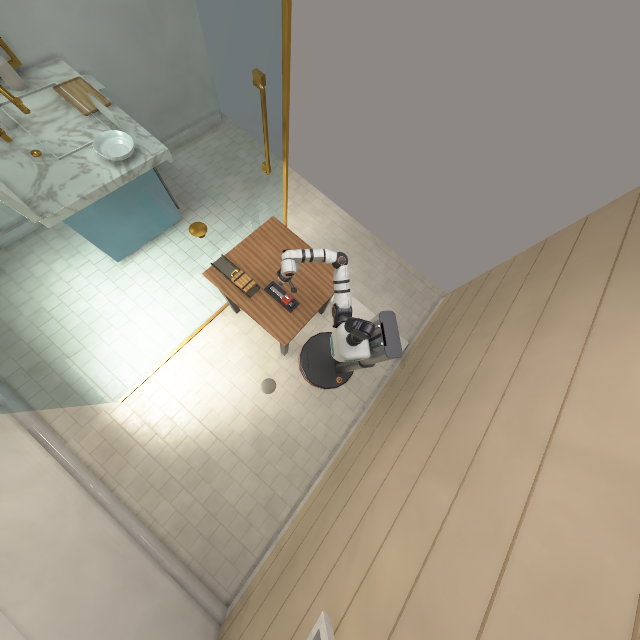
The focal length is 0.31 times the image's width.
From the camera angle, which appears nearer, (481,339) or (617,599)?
(617,599)

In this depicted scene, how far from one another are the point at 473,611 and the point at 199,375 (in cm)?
204.8

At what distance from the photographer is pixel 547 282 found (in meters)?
1.230

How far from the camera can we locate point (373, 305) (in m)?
2.449

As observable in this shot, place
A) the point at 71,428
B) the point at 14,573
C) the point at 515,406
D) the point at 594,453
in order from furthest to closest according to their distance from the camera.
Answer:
the point at 71,428 → the point at 14,573 → the point at 515,406 → the point at 594,453

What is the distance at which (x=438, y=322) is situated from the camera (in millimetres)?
2142

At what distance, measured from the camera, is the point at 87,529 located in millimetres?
1409

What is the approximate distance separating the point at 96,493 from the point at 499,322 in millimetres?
2936

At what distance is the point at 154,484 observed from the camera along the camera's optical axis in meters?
1.731

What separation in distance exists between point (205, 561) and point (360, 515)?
1.398m

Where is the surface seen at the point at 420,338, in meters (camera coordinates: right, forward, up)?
(1.000, 2.238, -0.184)

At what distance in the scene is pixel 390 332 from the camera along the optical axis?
3.410 feet

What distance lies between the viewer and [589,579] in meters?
0.458

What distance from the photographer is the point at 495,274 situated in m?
1.850

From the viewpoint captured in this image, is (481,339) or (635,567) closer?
(635,567)

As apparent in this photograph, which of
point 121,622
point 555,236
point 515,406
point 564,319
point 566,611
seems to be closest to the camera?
point 566,611

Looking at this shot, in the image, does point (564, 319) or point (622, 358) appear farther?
point (564, 319)

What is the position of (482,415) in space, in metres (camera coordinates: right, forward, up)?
(0.696, 0.963, -0.409)

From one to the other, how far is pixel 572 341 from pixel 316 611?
1.520 m

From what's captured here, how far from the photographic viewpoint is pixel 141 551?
1.535m

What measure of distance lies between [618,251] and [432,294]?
5.332 ft

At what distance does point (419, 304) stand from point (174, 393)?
2576mm

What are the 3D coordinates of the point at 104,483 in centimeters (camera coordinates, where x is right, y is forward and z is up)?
(-161.7, 168.8, -122.7)
